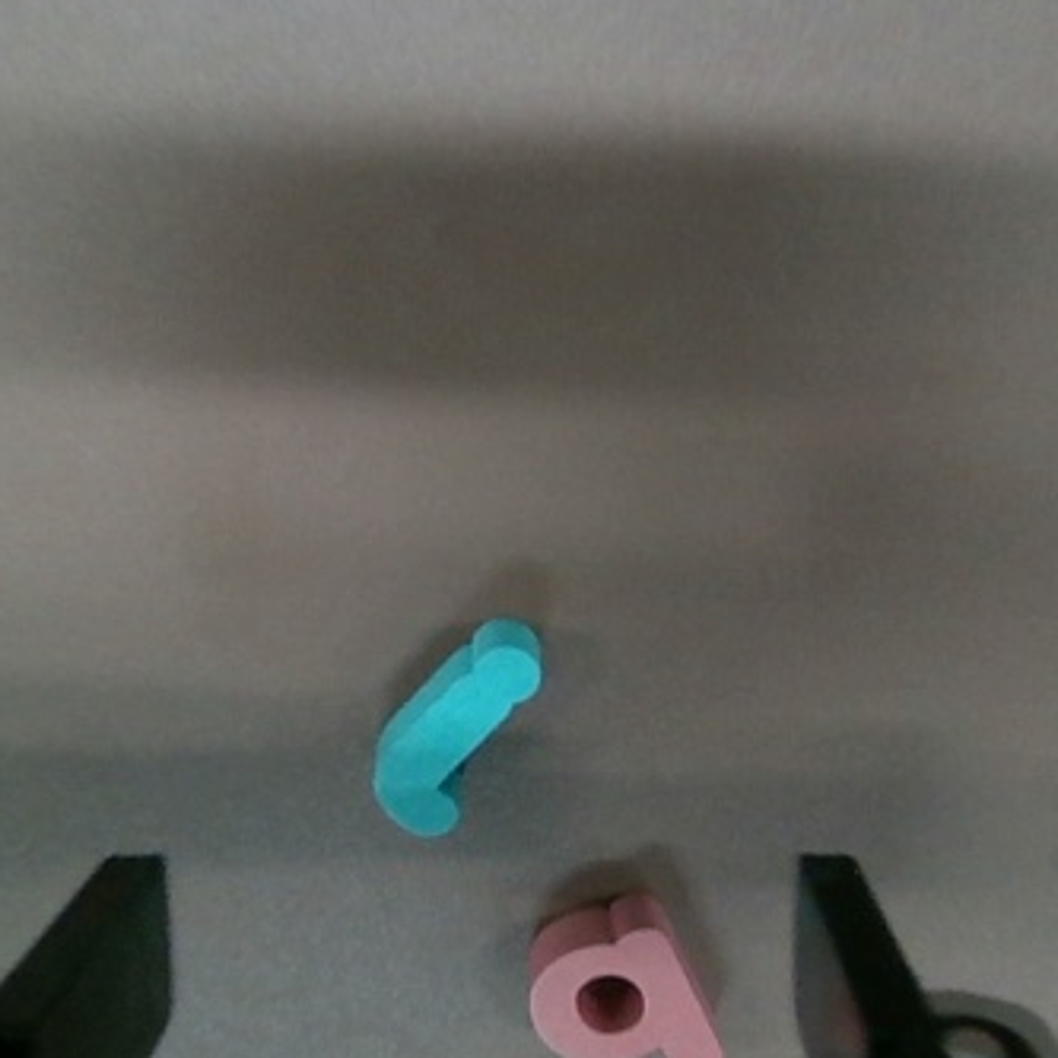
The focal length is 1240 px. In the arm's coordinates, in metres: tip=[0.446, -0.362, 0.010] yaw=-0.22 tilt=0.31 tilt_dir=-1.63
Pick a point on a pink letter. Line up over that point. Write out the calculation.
Pink letter: pixel (617, 996)
Where the gripper would land: (482, 807)
Error right in the picture ~ 0.020 m
Error up in the picture ~ -0.035 m
Picture right, in the arm's axes = (cos(yaw), sin(yaw)) = (cos(-0.22), sin(-0.22)) = (0.976, -0.218)
Picture up, in the arm's axes = (-sin(yaw), cos(yaw)) = (0.218, 0.976)
Move = error right * picture right + error up * picture up = 0.020 * (0.976, -0.218) + (-0.035) * (0.218, 0.976) = (0.012, -0.039) m
Target = tip + move = (0.446, -0.362) + (0.012, -0.039) = (0.458, -0.401) m
Distance to move = sqrt(0.012**2 + (-0.039)**2) = 0.041 m
Lined up before the move (within 0.02 m)? 0.041 >= 0.02, so no
